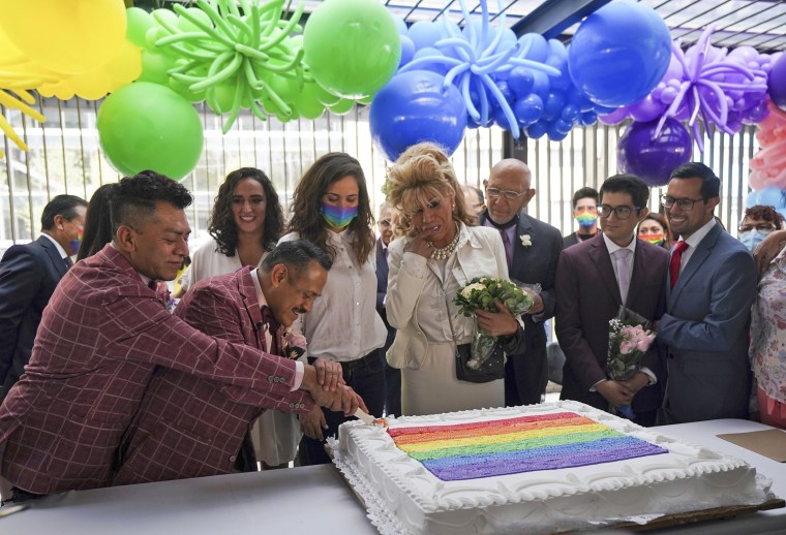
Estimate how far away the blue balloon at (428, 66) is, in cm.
314.8
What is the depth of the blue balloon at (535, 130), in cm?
363.4
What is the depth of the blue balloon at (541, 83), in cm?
331.6
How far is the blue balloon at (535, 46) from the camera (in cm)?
342.6
